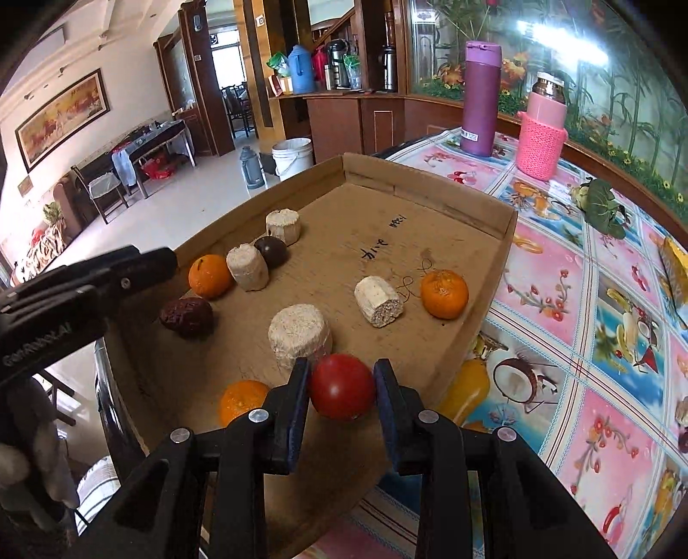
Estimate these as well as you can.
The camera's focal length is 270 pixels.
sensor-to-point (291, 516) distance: 9.4 centimeters
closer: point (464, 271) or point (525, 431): point (525, 431)
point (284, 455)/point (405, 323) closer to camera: point (284, 455)
